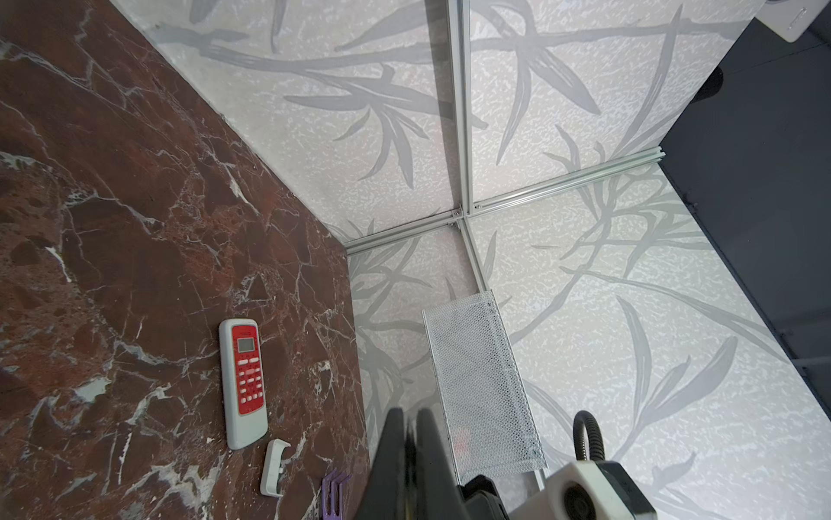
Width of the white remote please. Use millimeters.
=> About 48 mm
